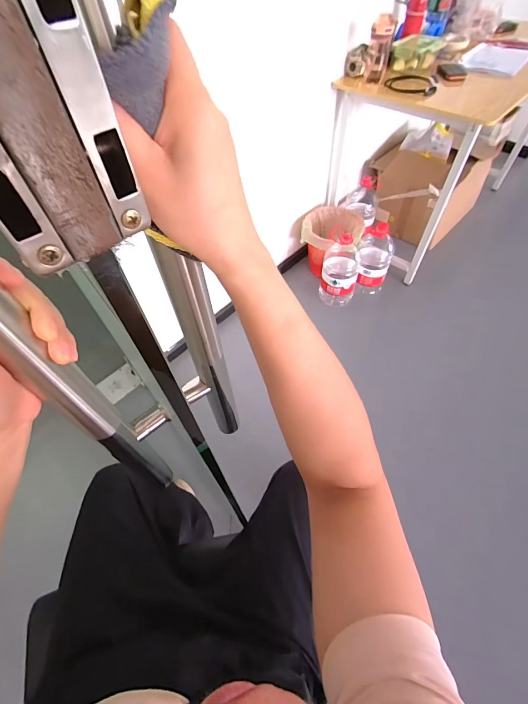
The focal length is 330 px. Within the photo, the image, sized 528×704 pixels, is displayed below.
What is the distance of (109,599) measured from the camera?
522 mm

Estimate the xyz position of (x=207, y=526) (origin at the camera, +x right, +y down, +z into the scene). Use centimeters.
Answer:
(-16.1, 49.2, 93.5)

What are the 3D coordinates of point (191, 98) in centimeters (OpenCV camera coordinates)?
(-3.7, -13.0, 17.0)

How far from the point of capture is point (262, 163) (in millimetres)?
1421

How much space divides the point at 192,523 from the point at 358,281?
1.217 meters

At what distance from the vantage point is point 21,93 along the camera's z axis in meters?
0.083

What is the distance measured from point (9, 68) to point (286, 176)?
158.1cm

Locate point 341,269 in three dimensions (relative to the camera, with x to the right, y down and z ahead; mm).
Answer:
(346, -366, 1478)

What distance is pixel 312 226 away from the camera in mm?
1639

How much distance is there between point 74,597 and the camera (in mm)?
525

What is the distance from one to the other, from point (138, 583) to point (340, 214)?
162.3 cm

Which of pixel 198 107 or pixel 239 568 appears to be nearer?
pixel 198 107

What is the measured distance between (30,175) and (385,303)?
1.851 metres

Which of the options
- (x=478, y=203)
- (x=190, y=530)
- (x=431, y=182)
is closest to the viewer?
(x=190, y=530)

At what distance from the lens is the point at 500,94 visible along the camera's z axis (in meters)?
1.268

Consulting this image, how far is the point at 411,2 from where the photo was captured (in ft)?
4.231

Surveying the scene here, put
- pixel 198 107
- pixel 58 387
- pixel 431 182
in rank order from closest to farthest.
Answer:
pixel 198 107 → pixel 58 387 → pixel 431 182

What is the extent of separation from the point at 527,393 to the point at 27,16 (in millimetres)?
723

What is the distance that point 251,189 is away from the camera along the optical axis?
1.457 metres

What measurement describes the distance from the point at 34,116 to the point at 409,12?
1891mm

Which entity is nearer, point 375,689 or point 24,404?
point 375,689

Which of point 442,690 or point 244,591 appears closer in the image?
point 442,690

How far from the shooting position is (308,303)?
5.795 ft
